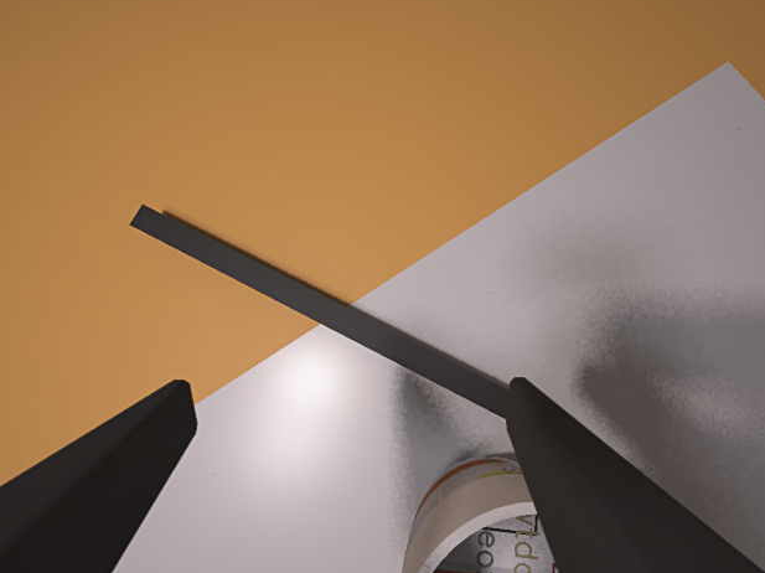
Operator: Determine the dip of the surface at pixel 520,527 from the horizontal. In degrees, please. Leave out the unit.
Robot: 0
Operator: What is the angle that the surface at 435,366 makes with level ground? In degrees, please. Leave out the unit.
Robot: 0
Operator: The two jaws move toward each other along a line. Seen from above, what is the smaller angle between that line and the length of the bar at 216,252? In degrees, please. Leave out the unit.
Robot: 27
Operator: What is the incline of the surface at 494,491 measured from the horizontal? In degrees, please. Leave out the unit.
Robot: 89
